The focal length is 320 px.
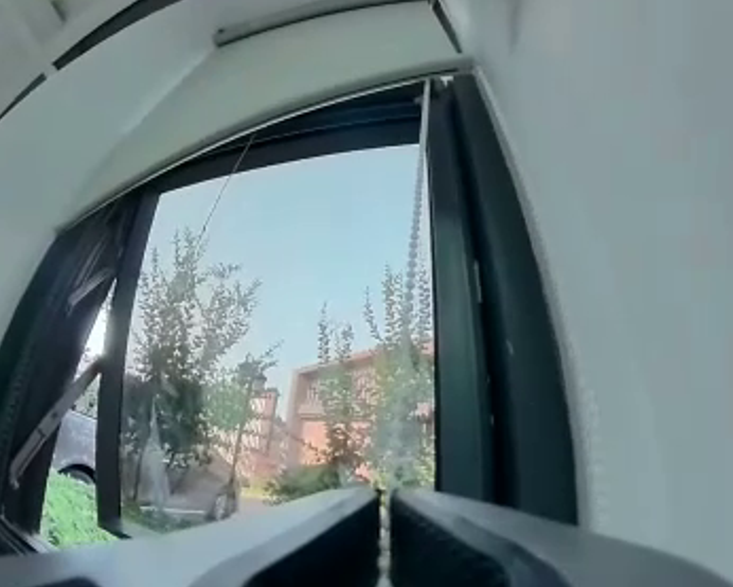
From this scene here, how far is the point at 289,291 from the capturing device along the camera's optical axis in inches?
20.41

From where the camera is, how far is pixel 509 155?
0.297 m

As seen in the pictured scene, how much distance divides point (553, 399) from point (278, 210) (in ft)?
1.774

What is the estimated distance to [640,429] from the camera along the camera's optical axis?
0.093m

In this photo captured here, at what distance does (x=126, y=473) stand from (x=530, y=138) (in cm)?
81.5

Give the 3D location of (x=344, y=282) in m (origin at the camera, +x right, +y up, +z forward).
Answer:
(-0.035, 0.017, 0.498)

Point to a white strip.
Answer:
[325, 60]

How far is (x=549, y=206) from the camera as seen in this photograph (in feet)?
0.663

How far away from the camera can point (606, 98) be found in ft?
0.355

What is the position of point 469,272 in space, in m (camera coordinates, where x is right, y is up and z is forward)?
(0.094, 0.021, 0.287)

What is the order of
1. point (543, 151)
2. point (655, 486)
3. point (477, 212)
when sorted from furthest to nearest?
1. point (477, 212)
2. point (543, 151)
3. point (655, 486)

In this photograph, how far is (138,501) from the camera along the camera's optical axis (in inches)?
18.60

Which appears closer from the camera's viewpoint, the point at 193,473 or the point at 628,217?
the point at 628,217

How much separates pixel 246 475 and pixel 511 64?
2.038 ft

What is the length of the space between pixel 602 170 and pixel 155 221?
0.811 m

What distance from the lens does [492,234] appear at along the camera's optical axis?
0.863ft

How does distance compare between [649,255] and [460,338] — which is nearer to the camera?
[649,255]

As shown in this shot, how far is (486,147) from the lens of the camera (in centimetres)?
32.9
